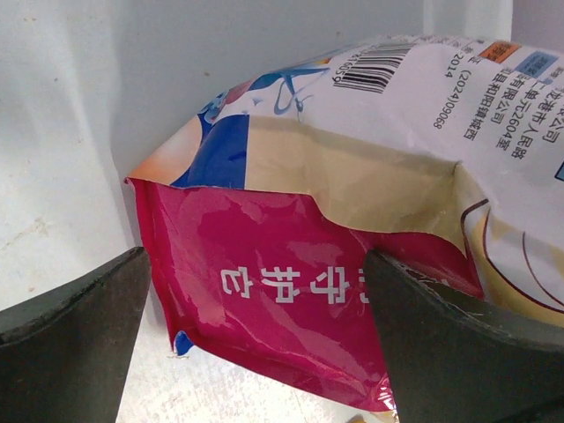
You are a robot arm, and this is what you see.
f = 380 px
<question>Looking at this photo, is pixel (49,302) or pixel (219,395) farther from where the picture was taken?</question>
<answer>pixel (219,395)</answer>
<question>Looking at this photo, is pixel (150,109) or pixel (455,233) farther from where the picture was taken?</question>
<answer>pixel (150,109)</answer>
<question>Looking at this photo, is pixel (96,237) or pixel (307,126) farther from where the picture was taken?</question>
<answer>pixel (96,237)</answer>
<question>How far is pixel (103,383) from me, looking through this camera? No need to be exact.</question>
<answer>10 centimeters</answer>
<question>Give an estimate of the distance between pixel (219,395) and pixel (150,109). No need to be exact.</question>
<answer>18 centimeters</answer>
